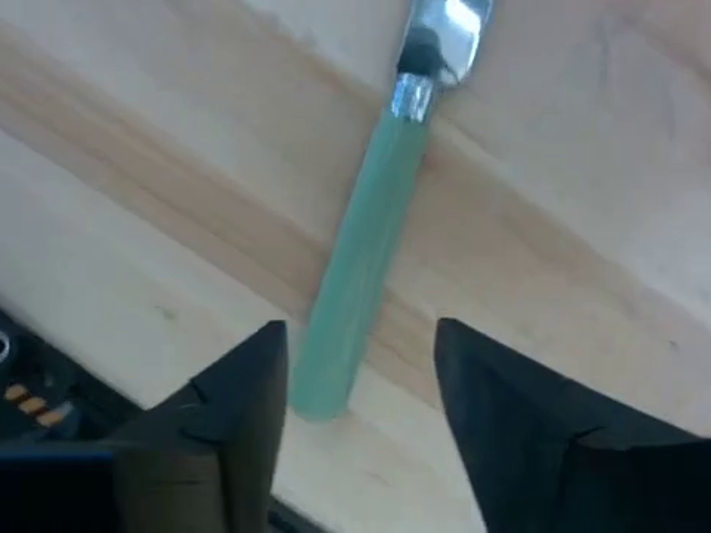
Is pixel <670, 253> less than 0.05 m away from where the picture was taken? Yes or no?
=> no
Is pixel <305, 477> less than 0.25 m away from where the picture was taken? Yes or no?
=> yes
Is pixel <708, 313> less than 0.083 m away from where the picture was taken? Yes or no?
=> no
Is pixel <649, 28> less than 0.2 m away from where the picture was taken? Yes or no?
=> yes
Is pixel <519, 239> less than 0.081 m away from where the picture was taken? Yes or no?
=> no
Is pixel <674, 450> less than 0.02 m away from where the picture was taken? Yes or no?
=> no
